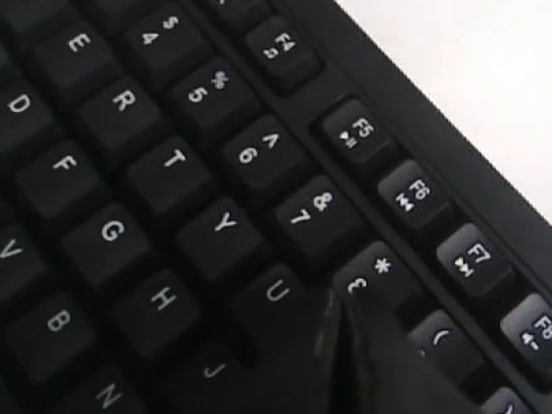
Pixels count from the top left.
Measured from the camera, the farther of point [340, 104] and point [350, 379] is point [340, 104].
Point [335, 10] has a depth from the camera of 6.2 inches.
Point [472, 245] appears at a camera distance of 5.4 inches.
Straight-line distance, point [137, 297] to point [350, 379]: 2.3 inches.
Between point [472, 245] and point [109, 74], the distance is 3.5 inches.
